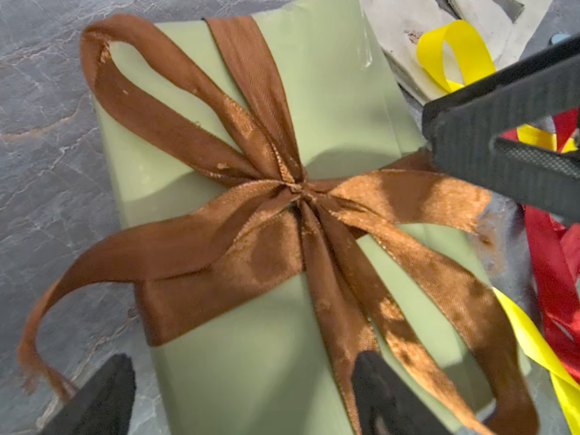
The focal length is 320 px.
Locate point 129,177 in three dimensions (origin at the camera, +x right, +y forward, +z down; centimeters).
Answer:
(-5.5, 10.0, -1.3)

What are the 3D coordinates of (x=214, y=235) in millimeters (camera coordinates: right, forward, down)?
(-25, 102, 5)

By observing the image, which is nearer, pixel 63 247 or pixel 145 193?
pixel 145 193

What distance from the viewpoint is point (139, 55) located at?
108mm

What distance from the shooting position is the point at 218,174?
11.0 centimetres

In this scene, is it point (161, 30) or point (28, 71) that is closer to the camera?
point (161, 30)

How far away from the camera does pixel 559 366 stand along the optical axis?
8.60 inches

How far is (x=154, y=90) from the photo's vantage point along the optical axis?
10.9 cm

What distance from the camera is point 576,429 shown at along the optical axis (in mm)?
231

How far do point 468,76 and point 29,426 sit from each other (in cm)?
33.6

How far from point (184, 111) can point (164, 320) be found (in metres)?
0.069

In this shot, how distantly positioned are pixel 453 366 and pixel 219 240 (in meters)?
0.090

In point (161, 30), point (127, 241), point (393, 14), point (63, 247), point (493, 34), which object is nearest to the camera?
point (127, 241)

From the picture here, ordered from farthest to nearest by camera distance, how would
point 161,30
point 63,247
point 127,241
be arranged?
point 63,247 > point 161,30 > point 127,241

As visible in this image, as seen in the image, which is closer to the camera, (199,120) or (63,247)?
(199,120)

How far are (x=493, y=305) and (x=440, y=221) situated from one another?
0.106ft

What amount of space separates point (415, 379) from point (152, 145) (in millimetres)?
116

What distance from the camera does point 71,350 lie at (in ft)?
0.440

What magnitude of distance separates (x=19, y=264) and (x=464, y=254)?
19.0 cm

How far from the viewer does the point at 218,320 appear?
100 millimetres

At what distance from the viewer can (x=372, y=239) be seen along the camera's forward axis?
12.2cm

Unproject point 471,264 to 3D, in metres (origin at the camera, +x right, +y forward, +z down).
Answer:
(0.066, 0.133, 0.015)

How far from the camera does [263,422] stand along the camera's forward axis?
10.1 cm
